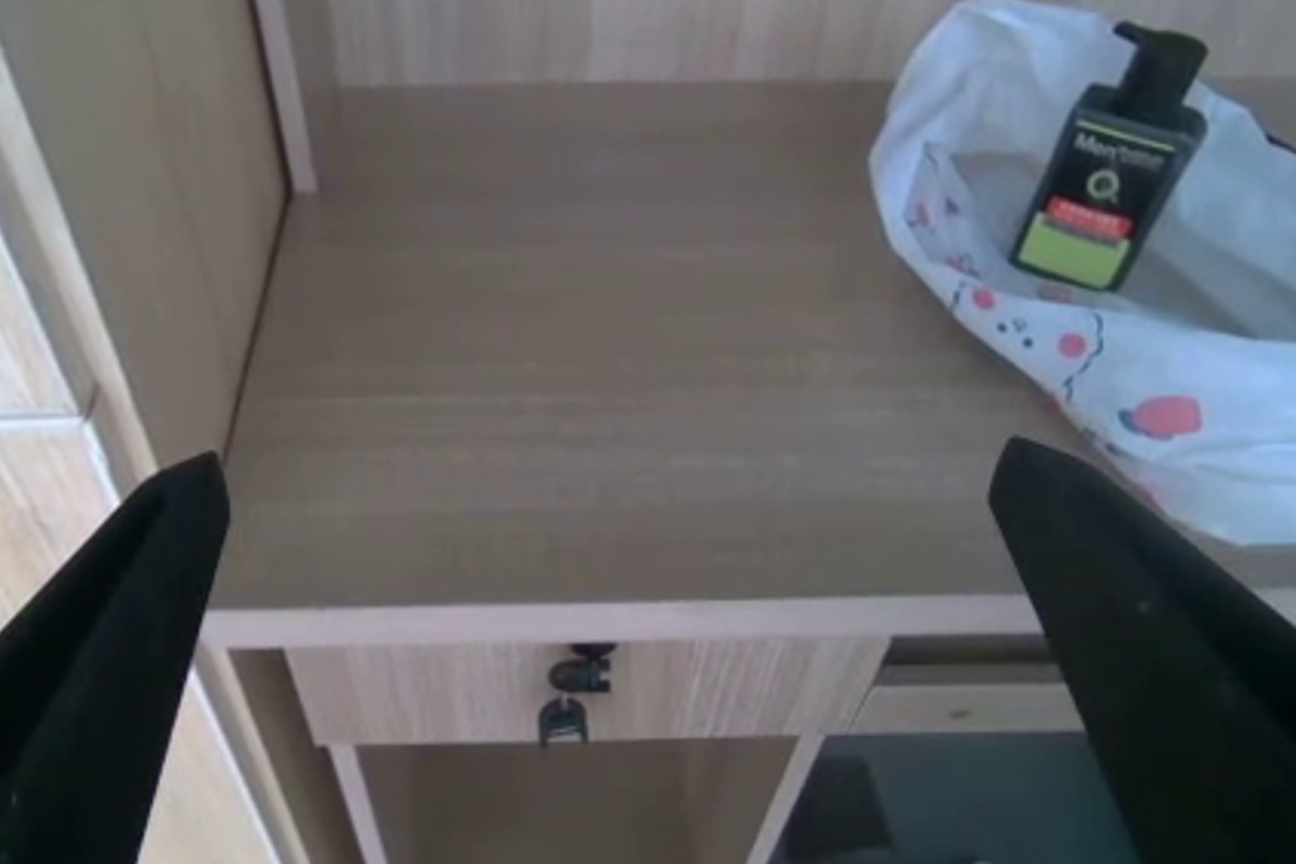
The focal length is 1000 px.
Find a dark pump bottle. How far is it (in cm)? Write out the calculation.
Pixel: (1135, 133)
Opposite edges: (1063, 130), (1175, 186)
Size in the image = √((1175 - 1063)² + (186 - 130)²) = 125 px
True size ≈ 6.4 cm
Depth = focal length × true size / size in the image = 1000 × 6.4 / 125 = 51.2 cm
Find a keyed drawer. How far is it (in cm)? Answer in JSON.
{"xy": [700, 687], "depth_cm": 51.2}
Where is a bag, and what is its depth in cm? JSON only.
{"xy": [1269, 378], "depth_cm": 40.9}
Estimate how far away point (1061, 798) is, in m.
1.121
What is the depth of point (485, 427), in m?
0.504
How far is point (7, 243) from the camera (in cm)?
29.5
